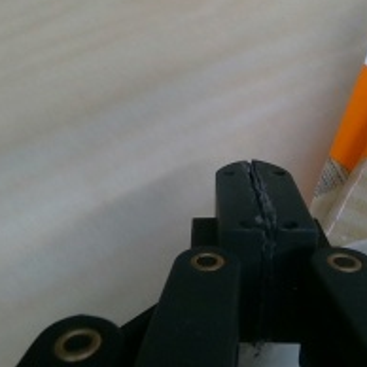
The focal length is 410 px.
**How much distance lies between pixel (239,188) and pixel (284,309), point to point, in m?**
0.028

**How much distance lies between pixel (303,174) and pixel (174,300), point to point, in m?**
0.094

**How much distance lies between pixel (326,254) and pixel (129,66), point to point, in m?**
0.111

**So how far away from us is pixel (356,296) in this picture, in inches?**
2.5

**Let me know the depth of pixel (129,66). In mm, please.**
157

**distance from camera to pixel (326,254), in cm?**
7.4

